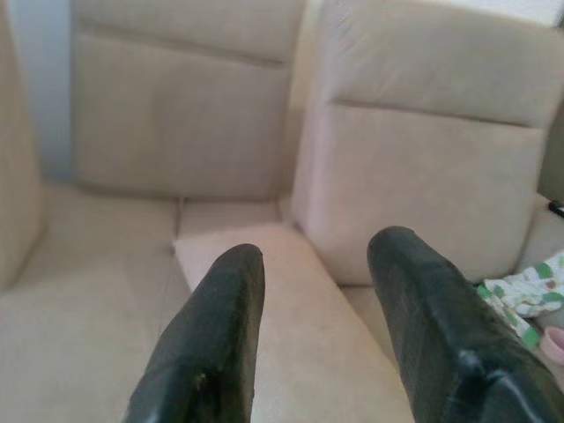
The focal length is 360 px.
Operator: Depth reading at the surface at 386,170?
Robot: About 79.1 cm from the camera.
Operator: In this picture, how far from the camera is the surface at 477,38?
Robot: About 77.5 cm.
Operator: Given the surface at 123,325 and the surface at 496,220, return the one closer to the camera.
Robot: Should be the surface at 123,325.
Operator: how far is it the surface at 535,298 to the surface at 390,325
Robot: Approximately 95.4 cm.
Operator: How far is the surface at 123,325 located from the surface at 477,38?
Robot: My estimate is 92.7 cm.
Operator: What's the camera depth reading for the surface at 390,325?
Robot: Looks like 8.6 cm.
